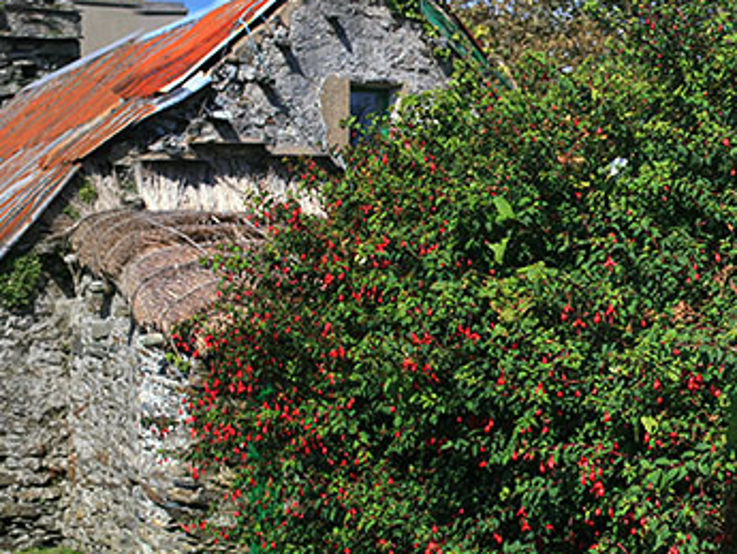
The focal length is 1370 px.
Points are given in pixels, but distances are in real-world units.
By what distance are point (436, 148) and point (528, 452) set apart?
77.7 inches

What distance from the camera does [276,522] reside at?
8.04 meters

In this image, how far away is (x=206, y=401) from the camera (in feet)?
26.6

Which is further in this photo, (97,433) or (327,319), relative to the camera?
(97,433)

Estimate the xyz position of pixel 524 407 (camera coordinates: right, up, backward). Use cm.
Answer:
(73, -61, -652)

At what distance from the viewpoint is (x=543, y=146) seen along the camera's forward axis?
22.4 ft

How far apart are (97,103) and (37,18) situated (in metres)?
6.87

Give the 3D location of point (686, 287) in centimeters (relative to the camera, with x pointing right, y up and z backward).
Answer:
(139, -5, -614)

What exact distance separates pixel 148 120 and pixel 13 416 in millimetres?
2962

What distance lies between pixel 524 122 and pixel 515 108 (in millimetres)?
117

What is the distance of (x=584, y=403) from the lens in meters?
6.07

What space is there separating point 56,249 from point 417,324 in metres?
6.15

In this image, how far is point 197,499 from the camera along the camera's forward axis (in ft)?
33.9

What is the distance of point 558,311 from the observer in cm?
640

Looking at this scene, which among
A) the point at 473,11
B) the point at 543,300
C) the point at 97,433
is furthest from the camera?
the point at 473,11

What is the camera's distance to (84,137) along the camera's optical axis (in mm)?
13194

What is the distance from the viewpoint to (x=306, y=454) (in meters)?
7.64

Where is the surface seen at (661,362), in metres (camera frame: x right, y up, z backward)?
(1.17, -0.34, -5.62)

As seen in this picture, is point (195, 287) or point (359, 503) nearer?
point (359, 503)

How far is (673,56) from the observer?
22.5ft

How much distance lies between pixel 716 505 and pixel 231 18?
892 cm

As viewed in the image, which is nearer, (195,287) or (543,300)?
(543,300)

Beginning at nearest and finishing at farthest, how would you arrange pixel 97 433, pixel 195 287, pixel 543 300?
pixel 543 300 → pixel 195 287 → pixel 97 433
